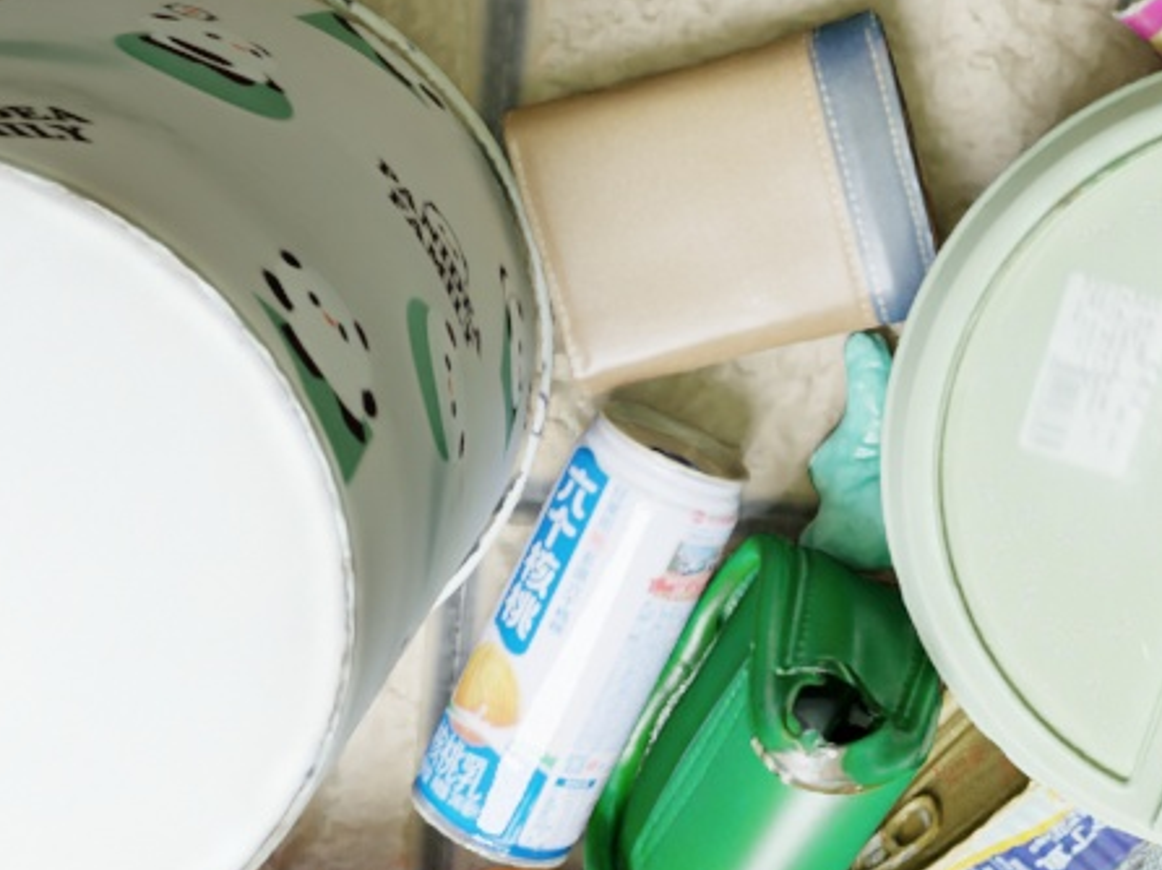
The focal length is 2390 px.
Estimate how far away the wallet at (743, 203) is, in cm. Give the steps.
Edge pixels: (540, 256), (915, 156)
Actual size ~ 11.3 cm
Apparent size = sqrt((915 - 540)**2 + (256 - 156)**2) = 388 px
Distance from the camera = focal length * actual size / apparent size = 2390 * 11.3 / 388 = 69.6 cm
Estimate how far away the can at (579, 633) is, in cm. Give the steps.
Edge pixels: (683, 424), (470, 852)
Actual size ~ 14.3 cm
Apparent size = sqrt((683 - 470)**2 + (852 - 424)**2) = 478 px
Distance from the camera = focal length * actual size / apparent size = 2390 * 14.3 / 478 = 71.5 cm
